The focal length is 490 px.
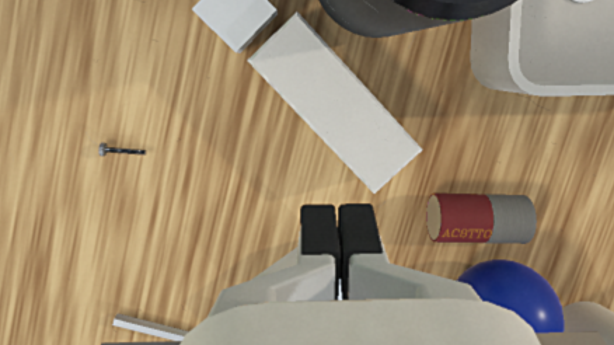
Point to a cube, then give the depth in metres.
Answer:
(236, 10), 0.219 metres

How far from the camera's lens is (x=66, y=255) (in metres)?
0.27

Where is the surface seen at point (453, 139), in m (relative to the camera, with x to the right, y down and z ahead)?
(0.080, -0.018, 0.266)

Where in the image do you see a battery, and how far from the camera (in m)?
(481, 218), 0.250 m

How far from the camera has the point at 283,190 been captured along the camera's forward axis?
0.27 metres

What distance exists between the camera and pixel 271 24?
0.809 feet

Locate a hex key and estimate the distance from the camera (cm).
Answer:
[149,327], 27.4 cm

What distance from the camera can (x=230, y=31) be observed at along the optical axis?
22.1 centimetres

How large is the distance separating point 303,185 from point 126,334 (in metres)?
0.13

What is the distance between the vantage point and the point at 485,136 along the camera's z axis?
0.27m

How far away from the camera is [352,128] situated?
227mm

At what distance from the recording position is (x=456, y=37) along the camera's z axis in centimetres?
25.3

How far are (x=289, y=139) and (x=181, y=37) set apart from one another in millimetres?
76

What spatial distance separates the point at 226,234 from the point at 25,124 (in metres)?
0.12

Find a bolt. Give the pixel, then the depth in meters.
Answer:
(107, 149), 0.252 meters

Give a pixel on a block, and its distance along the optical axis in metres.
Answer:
[334, 103], 0.224 metres

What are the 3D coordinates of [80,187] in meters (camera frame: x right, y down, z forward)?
(-0.119, 0.007, 0.260)

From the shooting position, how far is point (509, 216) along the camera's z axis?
25.1 cm
